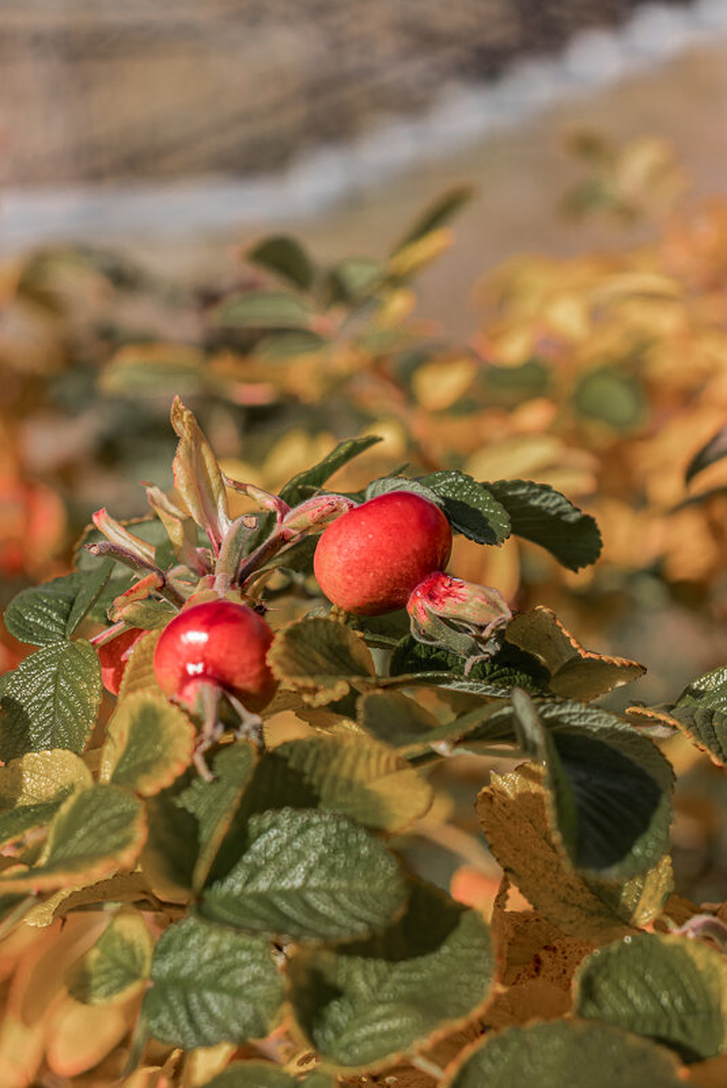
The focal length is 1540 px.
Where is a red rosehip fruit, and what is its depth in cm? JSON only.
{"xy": [382, 552], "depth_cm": 25.2}
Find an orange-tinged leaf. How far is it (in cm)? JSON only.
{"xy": [549, 867], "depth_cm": 26.1}
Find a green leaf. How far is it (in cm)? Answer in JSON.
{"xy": [307, 879], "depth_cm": 22.9}
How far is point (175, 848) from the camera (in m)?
0.24
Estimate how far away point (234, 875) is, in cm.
23.4
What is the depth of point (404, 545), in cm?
25.4
